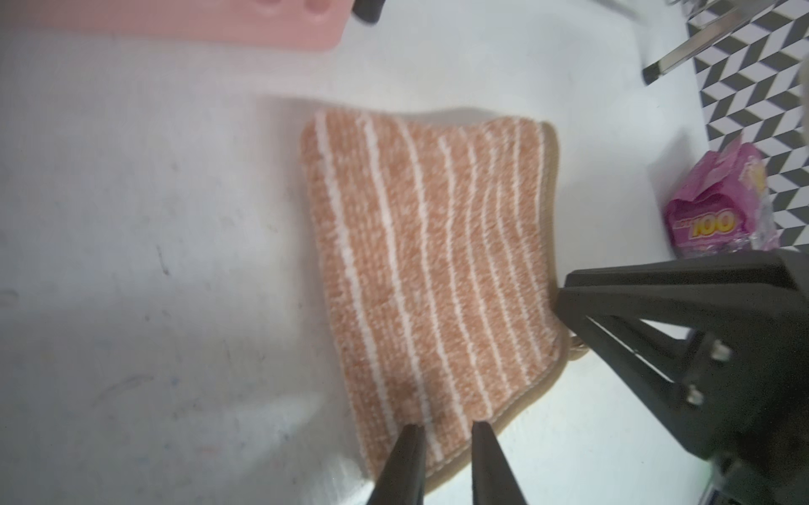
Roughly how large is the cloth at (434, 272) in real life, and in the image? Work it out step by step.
True size ≈ 12.6 cm
Edge pixels: (428, 124), (444, 466)
Apparent size = sqrt((444 - 428)^2 + (466 - 124)^2) = 342 px
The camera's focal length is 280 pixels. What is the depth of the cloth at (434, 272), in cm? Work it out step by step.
Depth = focal length * true size / apparent size = 280 * 12.6 / 342 = 10.3 cm
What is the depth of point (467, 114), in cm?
16.0
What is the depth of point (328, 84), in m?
0.117
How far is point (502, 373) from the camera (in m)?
0.134
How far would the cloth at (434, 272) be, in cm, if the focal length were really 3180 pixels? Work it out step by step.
Depth = focal length * true size / apparent size = 3180 * 12.6 / 342 = 117.2 cm
